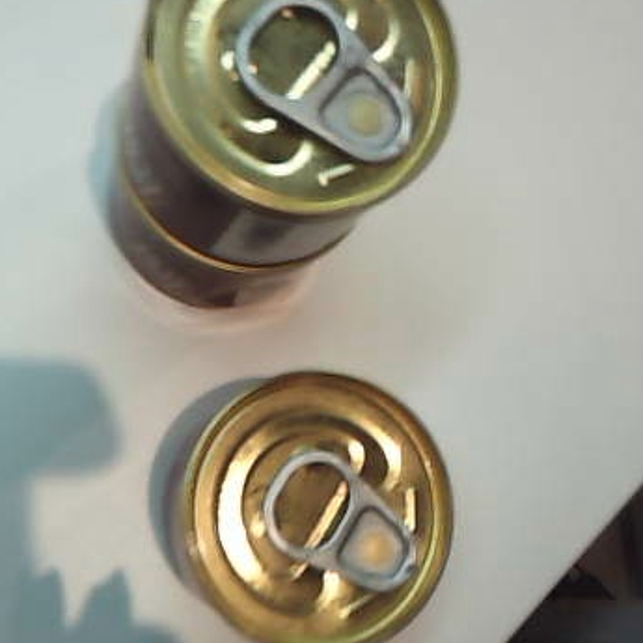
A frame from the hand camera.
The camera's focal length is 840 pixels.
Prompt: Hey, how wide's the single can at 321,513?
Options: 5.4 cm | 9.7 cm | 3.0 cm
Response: 5.4 cm

